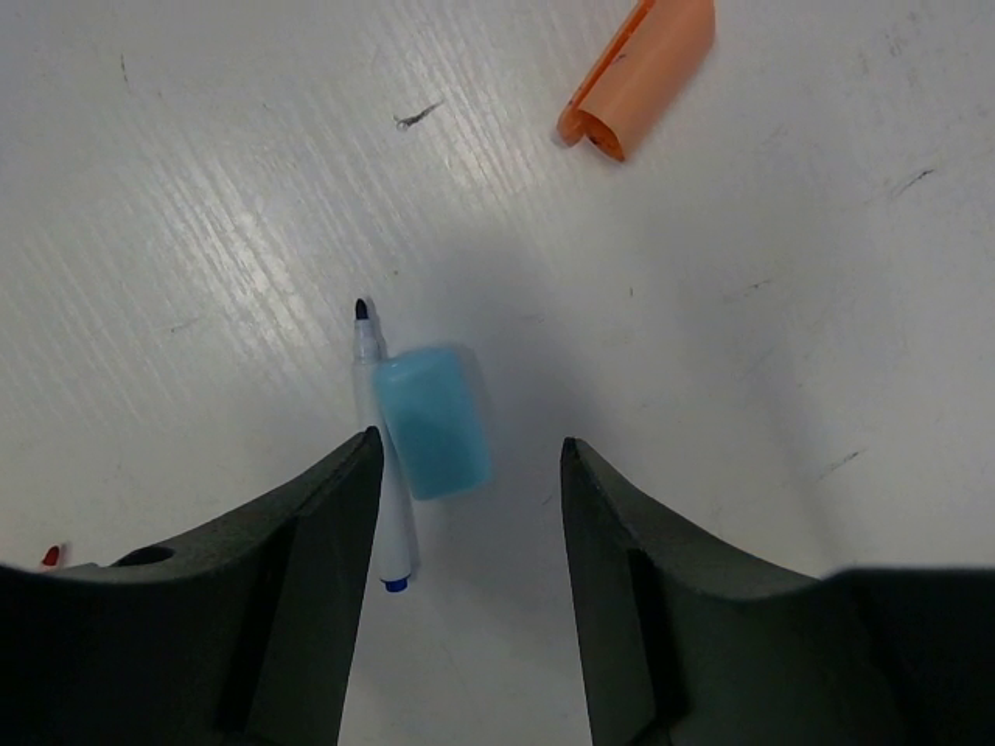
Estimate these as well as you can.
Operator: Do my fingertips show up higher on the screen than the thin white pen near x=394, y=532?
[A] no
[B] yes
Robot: [B] yes
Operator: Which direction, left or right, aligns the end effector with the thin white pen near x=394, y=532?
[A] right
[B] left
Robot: [B] left
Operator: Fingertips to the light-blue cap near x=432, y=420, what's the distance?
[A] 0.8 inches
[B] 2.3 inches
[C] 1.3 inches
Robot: [A] 0.8 inches
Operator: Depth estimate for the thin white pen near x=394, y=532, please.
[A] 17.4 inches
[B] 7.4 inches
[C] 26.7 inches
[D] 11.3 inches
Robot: [B] 7.4 inches
